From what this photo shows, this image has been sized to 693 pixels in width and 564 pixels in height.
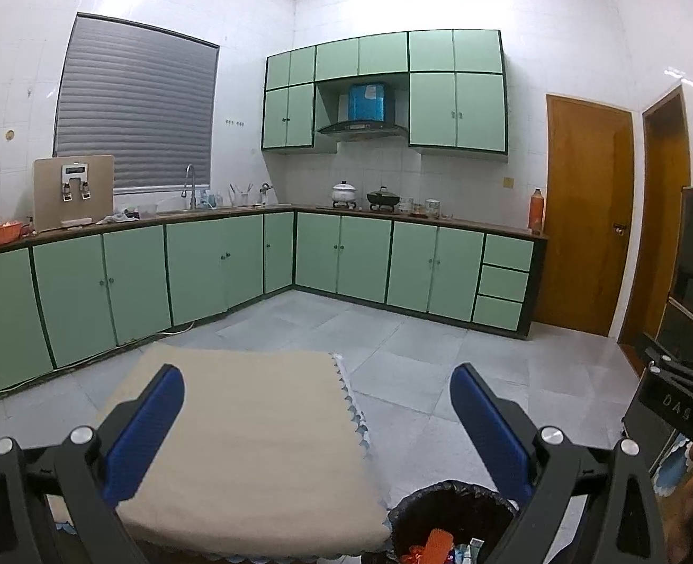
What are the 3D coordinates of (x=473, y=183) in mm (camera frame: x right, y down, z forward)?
(1143, -871, 2667)

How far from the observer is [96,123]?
1.565 metres

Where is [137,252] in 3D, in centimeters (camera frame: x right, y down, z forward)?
(-122.7, -17.3, 163.1)

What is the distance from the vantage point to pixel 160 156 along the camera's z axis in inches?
83.33

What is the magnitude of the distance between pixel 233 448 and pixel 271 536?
0.201 metres

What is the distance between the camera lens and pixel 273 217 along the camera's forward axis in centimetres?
269.3

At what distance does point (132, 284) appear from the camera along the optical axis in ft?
5.378

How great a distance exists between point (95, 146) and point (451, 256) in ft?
9.015

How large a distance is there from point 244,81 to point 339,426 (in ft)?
10.683

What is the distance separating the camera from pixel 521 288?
7.142ft

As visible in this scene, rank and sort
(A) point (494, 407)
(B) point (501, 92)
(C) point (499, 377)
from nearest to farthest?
(A) point (494, 407) < (C) point (499, 377) < (B) point (501, 92)

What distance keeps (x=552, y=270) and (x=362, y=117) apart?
2190mm

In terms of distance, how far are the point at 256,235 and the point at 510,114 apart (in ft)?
8.144

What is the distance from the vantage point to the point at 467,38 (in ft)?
6.474

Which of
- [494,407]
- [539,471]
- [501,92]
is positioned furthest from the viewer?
[501,92]

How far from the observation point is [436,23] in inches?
94.68

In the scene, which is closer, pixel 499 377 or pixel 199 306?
pixel 499 377

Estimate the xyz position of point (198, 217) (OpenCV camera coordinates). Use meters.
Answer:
(-0.990, -0.436, 2.006)

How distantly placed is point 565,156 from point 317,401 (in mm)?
2863

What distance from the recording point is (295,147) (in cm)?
299.0

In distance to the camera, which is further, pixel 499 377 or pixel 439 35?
pixel 439 35

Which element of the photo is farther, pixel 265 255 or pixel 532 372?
pixel 265 255

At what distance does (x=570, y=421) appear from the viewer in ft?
4.229
